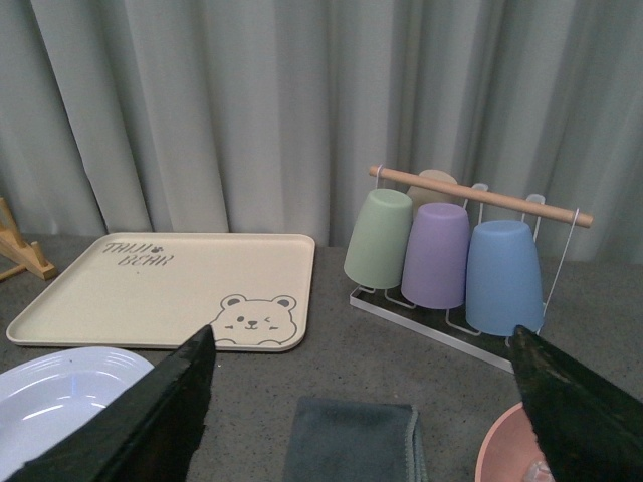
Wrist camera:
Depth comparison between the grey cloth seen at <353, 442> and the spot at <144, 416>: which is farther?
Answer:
The grey cloth seen at <353, 442> is the farther one.
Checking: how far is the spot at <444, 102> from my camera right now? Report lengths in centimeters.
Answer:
Around 58.3 cm.
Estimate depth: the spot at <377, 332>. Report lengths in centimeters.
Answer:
The depth is 50.0 cm.
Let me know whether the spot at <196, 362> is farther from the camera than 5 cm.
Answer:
yes
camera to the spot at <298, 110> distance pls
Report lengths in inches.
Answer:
It's about 22.9 in away.
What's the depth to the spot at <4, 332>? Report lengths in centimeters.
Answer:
Close to 51.8 cm.
